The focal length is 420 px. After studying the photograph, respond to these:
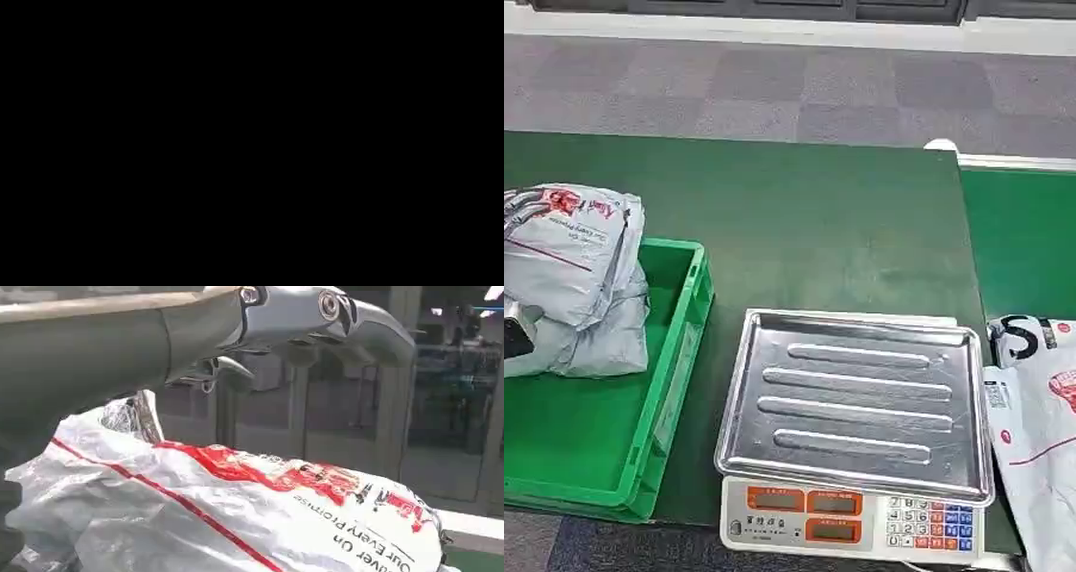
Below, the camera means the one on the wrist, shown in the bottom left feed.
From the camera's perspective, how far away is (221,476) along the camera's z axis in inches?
9.92

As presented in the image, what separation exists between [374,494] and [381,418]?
9.378 ft

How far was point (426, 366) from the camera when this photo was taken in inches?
112.25

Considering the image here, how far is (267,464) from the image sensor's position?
27.7 cm

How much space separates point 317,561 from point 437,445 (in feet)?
9.779

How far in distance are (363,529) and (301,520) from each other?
37mm

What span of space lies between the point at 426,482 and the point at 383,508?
2966 millimetres

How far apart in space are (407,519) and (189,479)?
0.135 m

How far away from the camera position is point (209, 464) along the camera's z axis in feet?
0.852

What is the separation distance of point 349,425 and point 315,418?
26.5cm

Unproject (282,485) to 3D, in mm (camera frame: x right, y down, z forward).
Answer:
(20, 35, 255)

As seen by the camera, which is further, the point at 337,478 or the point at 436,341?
the point at 436,341

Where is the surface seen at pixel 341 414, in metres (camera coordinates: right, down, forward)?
(0.679, -0.102, 3.103)

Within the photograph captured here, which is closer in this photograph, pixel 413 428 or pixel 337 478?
pixel 337 478

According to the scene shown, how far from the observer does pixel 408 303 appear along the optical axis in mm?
2792

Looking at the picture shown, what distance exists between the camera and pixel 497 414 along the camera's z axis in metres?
2.690

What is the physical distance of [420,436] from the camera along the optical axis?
2932mm

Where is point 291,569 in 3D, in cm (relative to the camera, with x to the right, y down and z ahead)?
(2.1, 7.3, 20.9)

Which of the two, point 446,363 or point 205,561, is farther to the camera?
point 446,363

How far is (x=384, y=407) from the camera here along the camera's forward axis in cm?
296.5

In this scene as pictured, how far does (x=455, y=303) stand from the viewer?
2.714m
